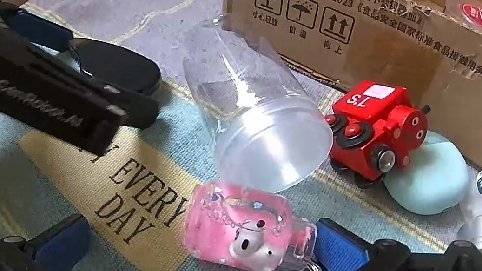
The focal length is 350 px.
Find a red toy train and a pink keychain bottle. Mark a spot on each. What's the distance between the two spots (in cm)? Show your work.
Red toy train: at (375, 124), depth ~ 14.9 cm
Pink keychain bottle: at (238, 227), depth ~ 12.1 cm
Difference in the image plane ~ 7.9 cm
Depth difference = 14.9 - 12.1 = 2.8 cm
Distance = sqrt(difference in the image plane**2 + depth difference**2) = sqrt(7.9**2 + 2.8**2) = 8.4 cm
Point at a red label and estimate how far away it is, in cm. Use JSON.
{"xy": [476, 15], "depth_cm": 20.2}
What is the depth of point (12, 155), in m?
0.178
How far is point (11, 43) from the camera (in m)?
0.119
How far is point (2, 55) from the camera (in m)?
0.102
